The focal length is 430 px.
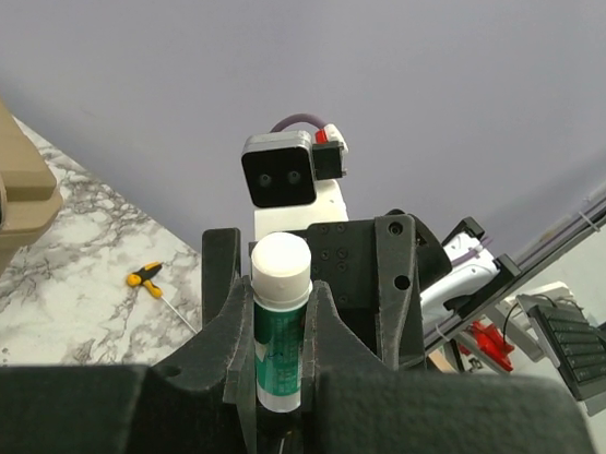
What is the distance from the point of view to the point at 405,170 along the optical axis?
739 mm

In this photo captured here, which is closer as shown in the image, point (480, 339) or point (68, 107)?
point (68, 107)

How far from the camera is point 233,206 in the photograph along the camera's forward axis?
815mm

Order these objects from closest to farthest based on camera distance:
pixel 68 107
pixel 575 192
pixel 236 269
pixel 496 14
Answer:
1. pixel 236 269
2. pixel 496 14
3. pixel 575 192
4. pixel 68 107

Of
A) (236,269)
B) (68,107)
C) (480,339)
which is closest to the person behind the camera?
(236,269)

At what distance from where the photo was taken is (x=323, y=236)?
246 millimetres

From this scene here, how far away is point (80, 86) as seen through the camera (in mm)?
760

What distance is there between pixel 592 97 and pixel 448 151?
22.1cm

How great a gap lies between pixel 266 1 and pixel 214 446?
707 mm

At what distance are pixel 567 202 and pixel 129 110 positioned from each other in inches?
30.65

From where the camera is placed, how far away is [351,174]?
75.6cm

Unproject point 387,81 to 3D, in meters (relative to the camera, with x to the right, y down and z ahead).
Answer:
(0.133, -0.231, 0.681)

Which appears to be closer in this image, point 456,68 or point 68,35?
point 456,68

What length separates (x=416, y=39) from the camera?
64.9 cm

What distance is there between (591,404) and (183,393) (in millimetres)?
757

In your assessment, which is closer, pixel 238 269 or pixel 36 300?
pixel 238 269

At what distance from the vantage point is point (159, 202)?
834 mm

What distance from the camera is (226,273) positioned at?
23.2cm

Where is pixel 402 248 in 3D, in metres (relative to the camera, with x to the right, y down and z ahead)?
(0.052, 0.011, 0.223)

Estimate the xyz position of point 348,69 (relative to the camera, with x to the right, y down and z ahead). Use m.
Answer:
(0.073, -0.250, 0.682)

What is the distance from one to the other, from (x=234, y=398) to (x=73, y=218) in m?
0.716

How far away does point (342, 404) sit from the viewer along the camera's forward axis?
3.2 cm

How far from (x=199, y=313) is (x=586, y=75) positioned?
2.332 ft
